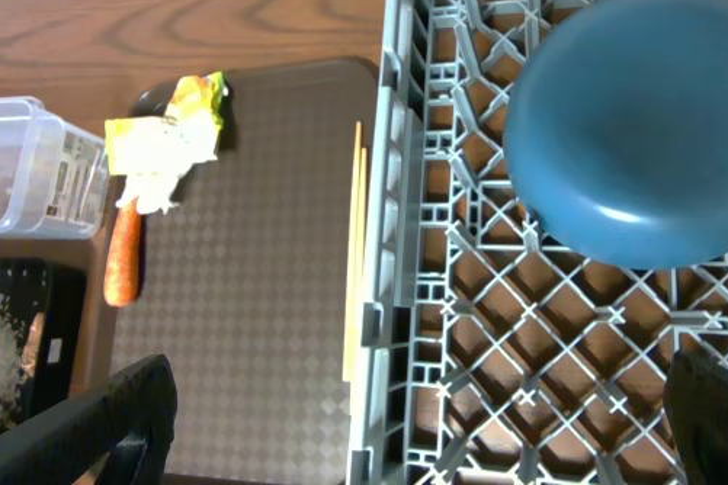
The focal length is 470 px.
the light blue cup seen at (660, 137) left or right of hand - Right
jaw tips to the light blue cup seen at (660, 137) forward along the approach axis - 20.7 cm
